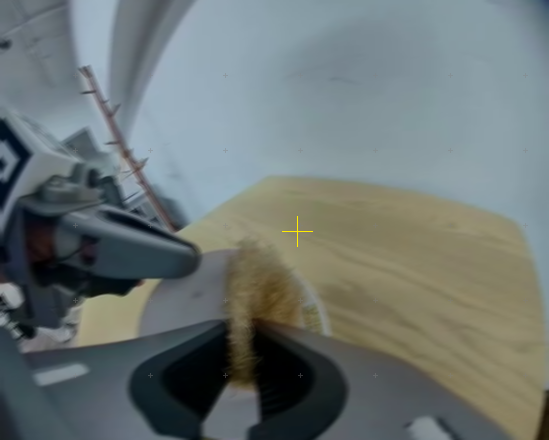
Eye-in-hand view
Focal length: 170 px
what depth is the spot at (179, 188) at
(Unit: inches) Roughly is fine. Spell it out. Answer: Forty-five inches.
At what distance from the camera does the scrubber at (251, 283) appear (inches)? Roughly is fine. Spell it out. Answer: Four inches.
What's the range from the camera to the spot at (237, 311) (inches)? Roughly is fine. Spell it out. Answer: Four inches.
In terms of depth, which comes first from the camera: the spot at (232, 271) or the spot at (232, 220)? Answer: The spot at (232, 271).
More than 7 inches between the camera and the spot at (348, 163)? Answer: Yes.
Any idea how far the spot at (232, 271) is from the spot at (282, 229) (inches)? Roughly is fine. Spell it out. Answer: Seven inches.
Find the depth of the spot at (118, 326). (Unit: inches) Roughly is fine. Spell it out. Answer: Six inches.
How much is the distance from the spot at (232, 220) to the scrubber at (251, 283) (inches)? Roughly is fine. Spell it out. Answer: Ten inches.
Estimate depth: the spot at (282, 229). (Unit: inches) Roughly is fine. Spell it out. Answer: Eleven inches.
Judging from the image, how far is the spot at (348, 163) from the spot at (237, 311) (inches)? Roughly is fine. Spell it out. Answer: Fourteen inches.
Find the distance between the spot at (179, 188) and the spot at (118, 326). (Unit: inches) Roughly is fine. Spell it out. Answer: Forty-six inches.
